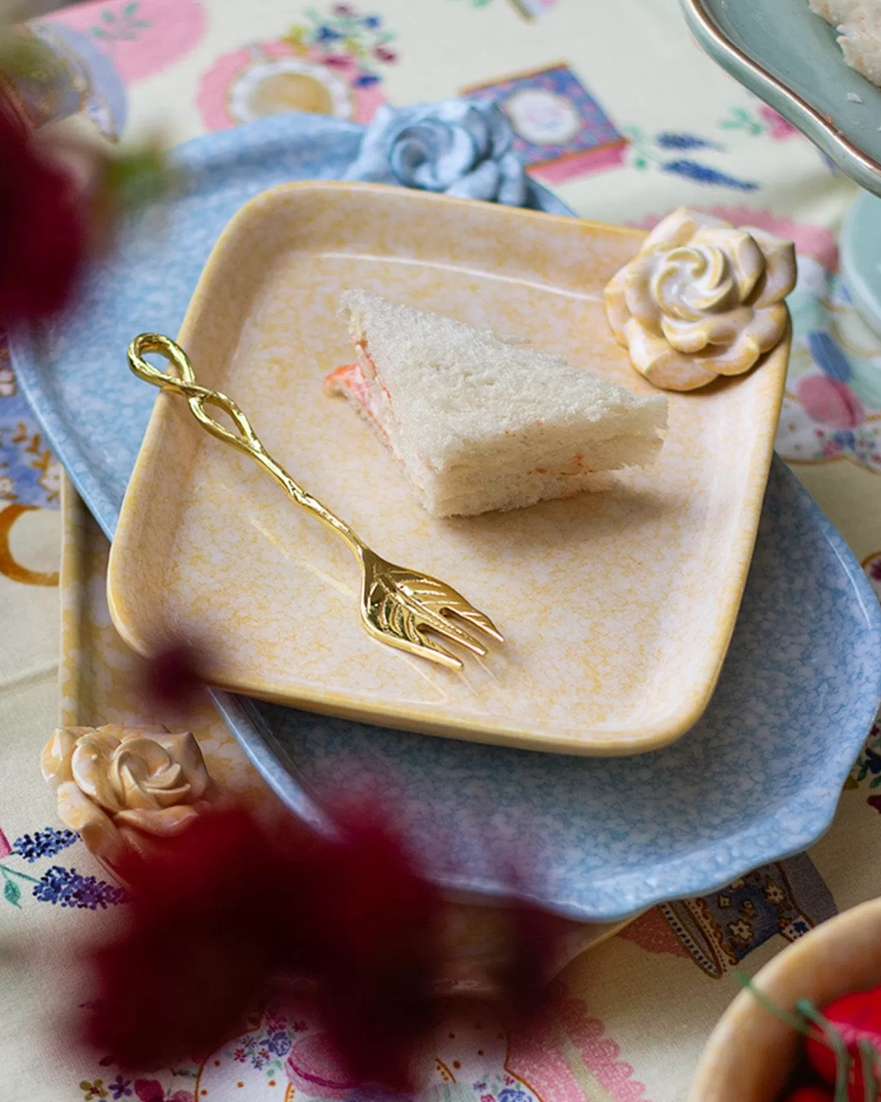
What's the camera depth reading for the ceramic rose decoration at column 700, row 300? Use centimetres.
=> Approximately 51.5 cm.
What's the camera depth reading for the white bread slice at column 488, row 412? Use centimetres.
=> Approximately 48.9 cm.
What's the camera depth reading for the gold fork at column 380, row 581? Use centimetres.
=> Approximately 47.3 cm.
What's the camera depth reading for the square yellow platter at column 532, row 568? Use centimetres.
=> Approximately 48.6 cm.
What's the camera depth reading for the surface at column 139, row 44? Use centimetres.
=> Approximately 65.5 cm.
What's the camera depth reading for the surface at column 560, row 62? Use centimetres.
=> Approximately 65.7 cm.
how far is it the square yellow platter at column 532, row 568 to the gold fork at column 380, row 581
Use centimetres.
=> It comes to 4.1 cm.
